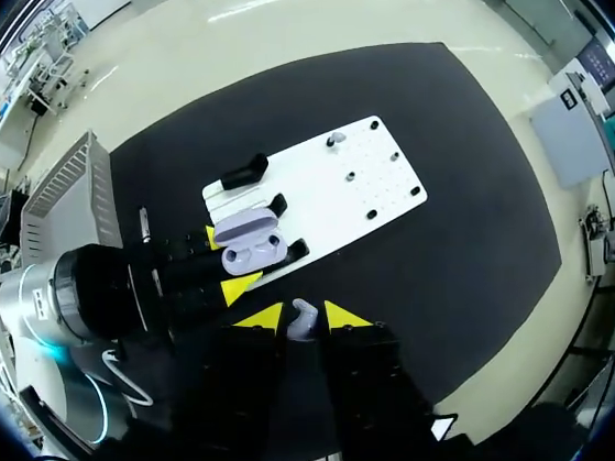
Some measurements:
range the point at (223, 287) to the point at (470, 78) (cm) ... 66.9
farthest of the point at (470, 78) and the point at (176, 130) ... point at (470, 78)
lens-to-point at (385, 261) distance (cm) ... 30.6
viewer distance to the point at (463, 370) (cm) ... 28.2
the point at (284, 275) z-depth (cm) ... 29.8
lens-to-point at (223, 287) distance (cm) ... 16.9
